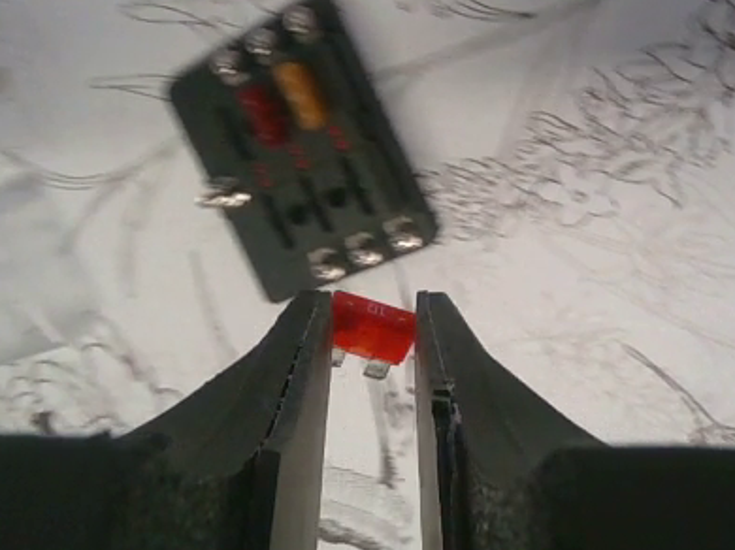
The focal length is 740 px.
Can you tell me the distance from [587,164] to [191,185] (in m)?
0.14

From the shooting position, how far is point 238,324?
27.8cm

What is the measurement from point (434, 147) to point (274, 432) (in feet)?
0.52

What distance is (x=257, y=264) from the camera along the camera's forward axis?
26.1 centimetres

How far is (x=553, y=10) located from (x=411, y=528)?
0.19 meters

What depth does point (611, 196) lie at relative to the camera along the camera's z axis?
0.689 ft

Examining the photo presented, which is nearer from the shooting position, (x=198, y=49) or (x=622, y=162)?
(x=622, y=162)

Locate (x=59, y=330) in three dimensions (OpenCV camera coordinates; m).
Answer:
(-0.131, 0.023, 0.318)

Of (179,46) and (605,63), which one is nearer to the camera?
(605,63)

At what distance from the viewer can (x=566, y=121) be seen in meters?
0.21

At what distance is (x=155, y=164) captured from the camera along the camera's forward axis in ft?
0.88

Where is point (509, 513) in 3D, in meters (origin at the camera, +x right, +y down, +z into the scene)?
(0.009, 0.015, 0.047)

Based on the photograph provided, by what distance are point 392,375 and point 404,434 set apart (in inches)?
0.91

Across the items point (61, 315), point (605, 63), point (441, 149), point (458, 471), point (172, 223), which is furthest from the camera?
point (61, 315)

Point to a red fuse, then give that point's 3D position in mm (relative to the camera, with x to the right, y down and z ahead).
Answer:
[372,323], at (1, 10, 151)

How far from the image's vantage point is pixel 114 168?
0.906ft

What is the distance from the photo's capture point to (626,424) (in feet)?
0.76

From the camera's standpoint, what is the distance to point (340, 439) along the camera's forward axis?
10.96 inches
